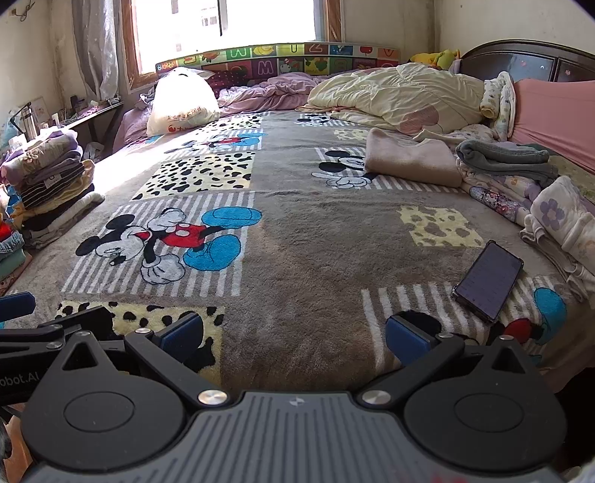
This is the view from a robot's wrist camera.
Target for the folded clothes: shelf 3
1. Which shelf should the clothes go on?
Shelf 3
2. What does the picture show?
A robot gripper faces a large bed with folded clothes and a phone on it.
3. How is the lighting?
Bright daylight comes through the window, which looks washed out.
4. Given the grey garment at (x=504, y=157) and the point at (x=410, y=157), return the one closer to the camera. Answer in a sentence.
Out of the grey garment at (x=504, y=157) and the point at (x=410, y=157), closest to the camera is the grey garment.
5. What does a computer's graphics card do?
It processes and produces the images shown on the screen.
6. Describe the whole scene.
A bedroom holds a large bed with a grey cartoon-print cover, with piles of folded clothes on both sides and a dark phone on the right. Rumpled bedding and a stuffed white bag lie toward the back near a bright window. Black gripper parts with blue pads fill the bottom of the view.
